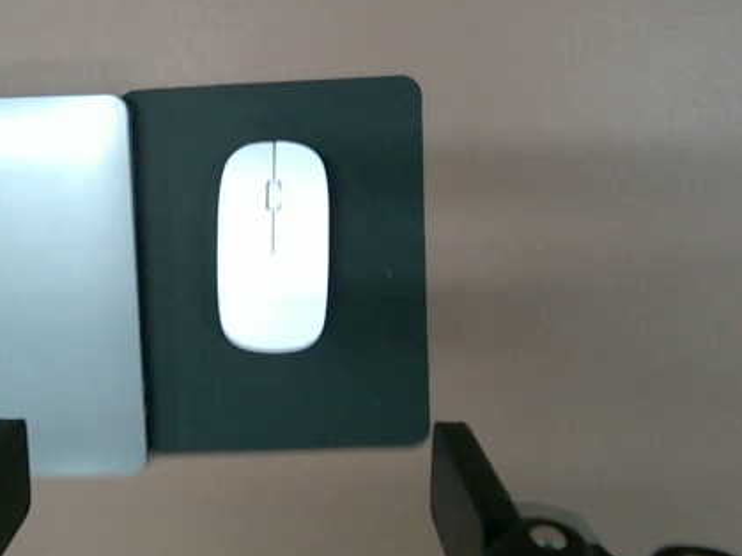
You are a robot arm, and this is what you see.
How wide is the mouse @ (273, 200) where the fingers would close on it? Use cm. about 5.9 cm
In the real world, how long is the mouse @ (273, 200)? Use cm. about 11.4 cm
